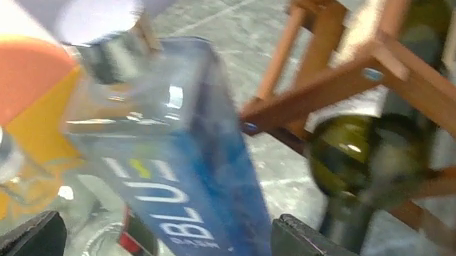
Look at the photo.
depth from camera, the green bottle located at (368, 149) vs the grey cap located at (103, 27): farther
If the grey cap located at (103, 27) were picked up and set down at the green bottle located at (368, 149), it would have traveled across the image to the right.
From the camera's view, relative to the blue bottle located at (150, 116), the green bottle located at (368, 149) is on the right.
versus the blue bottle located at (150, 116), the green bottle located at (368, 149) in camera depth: farther
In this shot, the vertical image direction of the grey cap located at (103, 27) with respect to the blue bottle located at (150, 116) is up.
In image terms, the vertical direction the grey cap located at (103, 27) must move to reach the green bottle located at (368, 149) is down.
